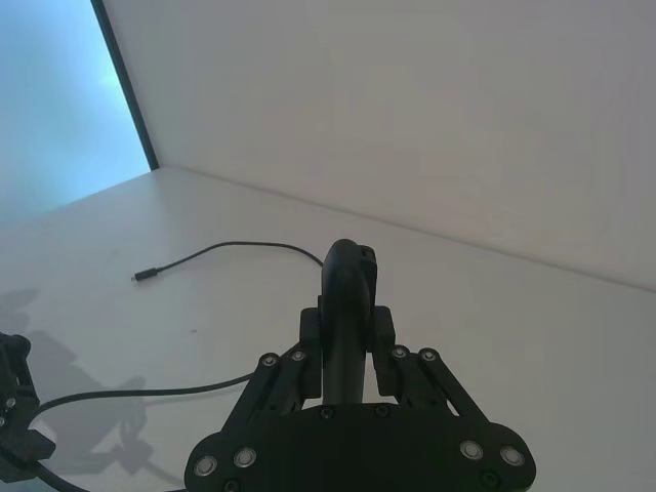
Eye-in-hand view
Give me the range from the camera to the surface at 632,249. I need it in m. 0.466 meters
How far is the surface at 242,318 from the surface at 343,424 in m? 0.416 meters
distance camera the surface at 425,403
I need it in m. 0.134 meters
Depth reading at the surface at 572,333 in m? 0.427 meters
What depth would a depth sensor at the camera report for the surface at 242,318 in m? 0.509 meters
